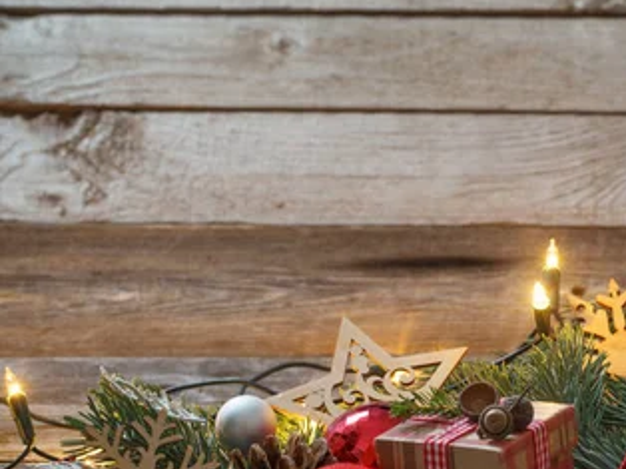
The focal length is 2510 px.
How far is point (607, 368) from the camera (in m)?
1.342
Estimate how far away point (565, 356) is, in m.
1.317
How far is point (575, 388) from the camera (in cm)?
130.8
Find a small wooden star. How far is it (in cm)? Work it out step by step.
Position in the image: (365, 378)
Edge pixels: (270, 402), (463, 354)
Span in pixels = sqrt((463 - 270)^2 + (402 - 354)^2) = 199 px
Actual span ≈ 10.5 cm
Distance = focal length * actual span / span in pixels = 2510 * 10.5 / 199 = 132.4 cm
